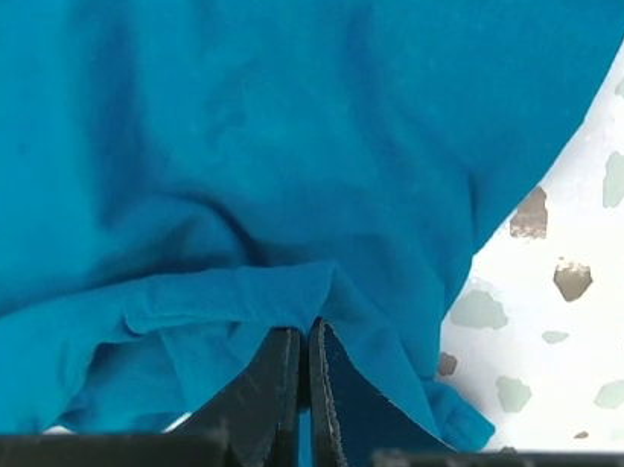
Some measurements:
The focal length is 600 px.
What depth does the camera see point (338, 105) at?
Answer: approx. 18.1 centimeters
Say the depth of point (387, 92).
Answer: approx. 17.7 centimeters
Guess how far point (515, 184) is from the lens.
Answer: approx. 18.2 centimeters
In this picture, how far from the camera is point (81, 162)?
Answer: approx. 18.9 centimeters
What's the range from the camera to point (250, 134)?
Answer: approx. 18.5 centimeters
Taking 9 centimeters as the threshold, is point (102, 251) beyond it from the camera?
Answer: yep
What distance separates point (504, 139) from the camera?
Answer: approx. 17.7 centimeters
